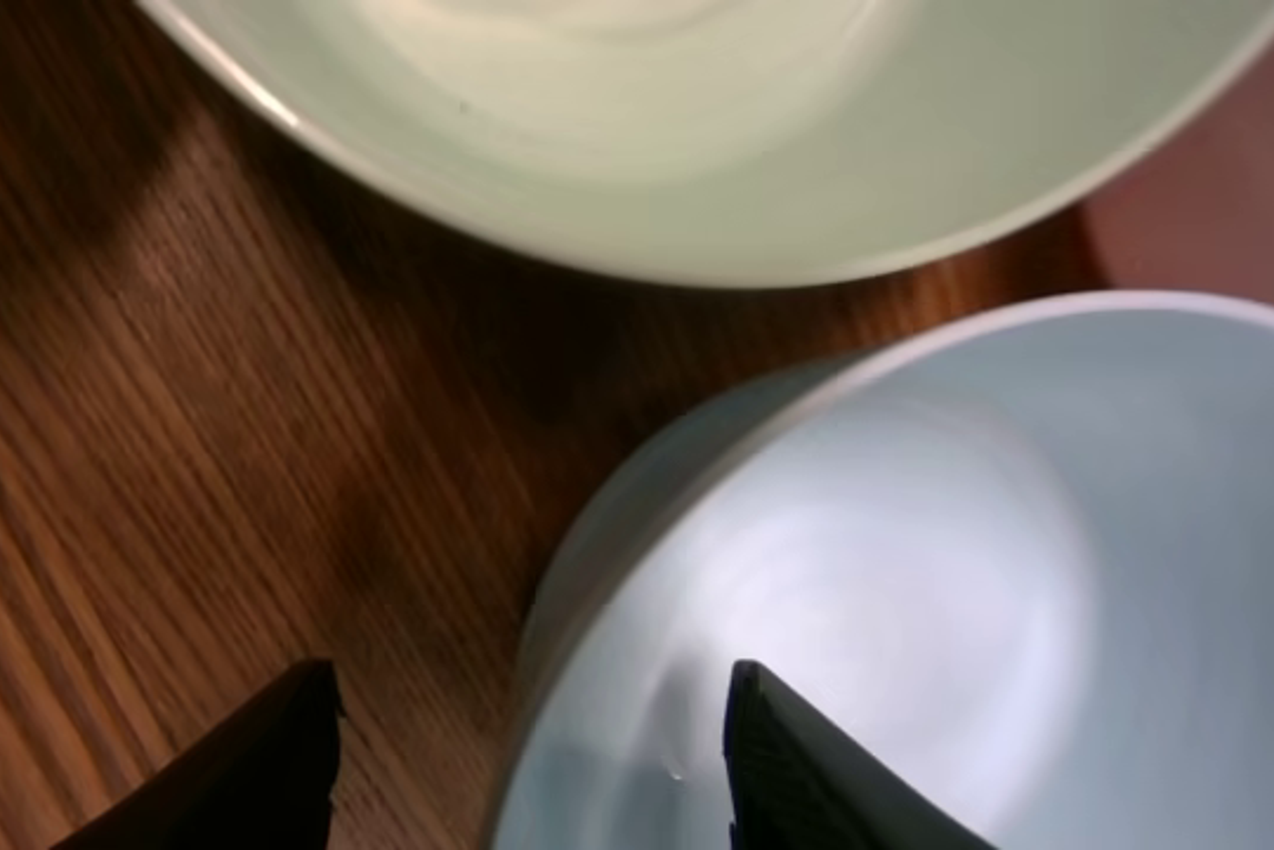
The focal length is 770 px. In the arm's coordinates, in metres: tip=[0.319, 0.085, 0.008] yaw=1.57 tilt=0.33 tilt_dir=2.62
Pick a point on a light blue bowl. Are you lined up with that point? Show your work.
Light blue bowl: at (963, 520)
Spot straight below the gripper: (508, 627)
Offset right in the image ≈ 0.068 m
Offset up in the image ≈ 0.017 m
Image right, in the arm's axes = (cos(yaw), sin(yaw)) = (cos(1.57), sin(1.57)) = (0.001, 1.000)
Image up, in the arm's axes = (-sin(yaw), cos(yaw)) = (-1.000, 0.001)
Move = offset right * image right + offset up * image up = 0.068 * (0.001, 1.000) + 0.017 * (-1.000, 0.001) = (-0.017, 0.068) m
Goal = tip + move = (0.319, 0.085) + (-0.017, 0.068) = (0.302, 0.153) m
Length of the move = sqrt((-0.017)^2 + 0.068^2) = 0.070 m
Lined up (within 0.02 m)? 0.070 >= 0.02, so no
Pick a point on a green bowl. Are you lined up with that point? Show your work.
Green bowl: at (706, 142)
Spot straight below the gripper: (508, 627)
Offset right in the image ≈ 0.026 m
Offset up in the image ≈ 0.070 m
Image right, in the arm's axes = (cos(yaw), sin(yaw)) = (cos(1.57), sin(1.57)) = (0.001, 1.000)
Image up, in the arm's axes = (-sin(yaw), cos(yaw)) = (-1.000, 0.001)
Move = offset right * image right + offset up * image up = 0.026 * (0.001, 1.000) + 0.070 * (-1.000, 0.001) = (-0.070, 0.026) m
Goal = tip + move = (0.319, 0.085) + (-0.070, 0.026) = (0.249, 0.111) m
Length of the move = sqrt((-0.070)^2 + 0.026^2) = 0.075 m
Lined up (within 0.02 m)? 0.075 >= 0.02, so no
